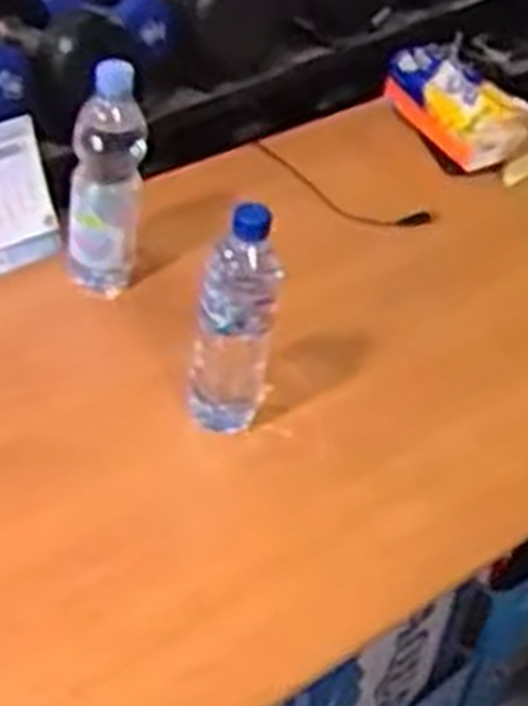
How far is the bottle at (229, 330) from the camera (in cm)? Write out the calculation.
Edge pixels: (253, 201), (219, 432)
Physical size ≈ 21.1 cm
Size in the image = √((253 - 219)² + (432 - 201)²) = 233 px
Focal length ≈ 1240 px
Depth = focal length · physical size / size in the image = 1240 · 21.1 / 233 = 112.3 cm
